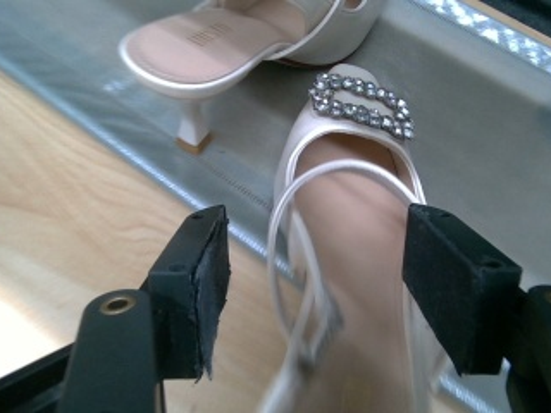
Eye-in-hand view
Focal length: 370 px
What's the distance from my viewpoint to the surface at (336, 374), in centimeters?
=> 17 centimeters
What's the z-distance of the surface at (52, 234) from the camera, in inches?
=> 8 inches
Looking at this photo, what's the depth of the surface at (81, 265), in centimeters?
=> 19 centimeters
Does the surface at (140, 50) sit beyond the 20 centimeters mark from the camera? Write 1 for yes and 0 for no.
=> 0
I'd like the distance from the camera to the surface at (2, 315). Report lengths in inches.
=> 7 inches
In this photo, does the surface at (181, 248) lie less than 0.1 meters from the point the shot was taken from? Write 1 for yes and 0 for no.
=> 1
